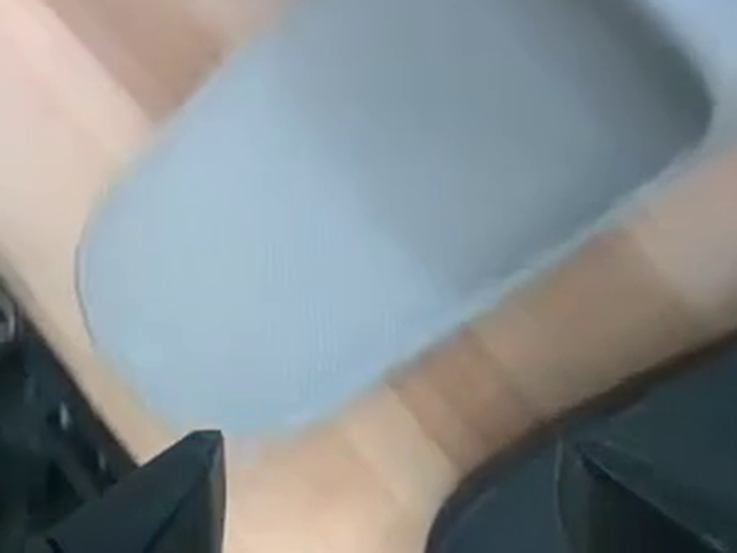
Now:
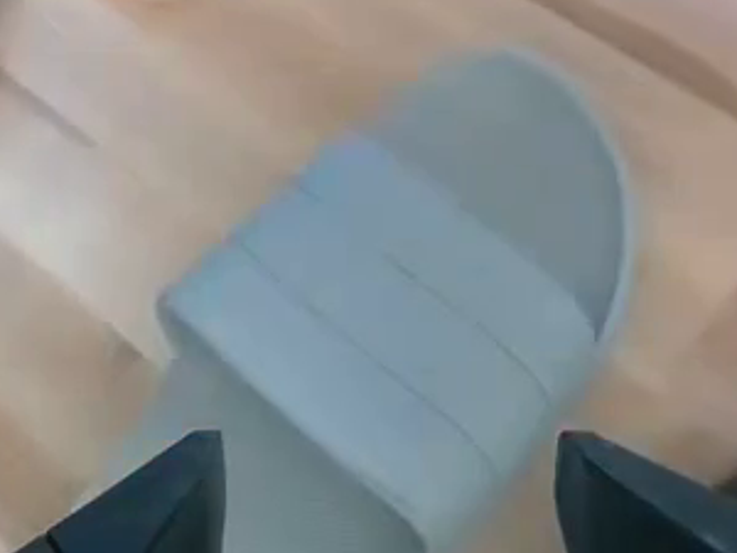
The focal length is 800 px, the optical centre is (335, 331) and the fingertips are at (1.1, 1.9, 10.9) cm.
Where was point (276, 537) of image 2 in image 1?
[490, 114]
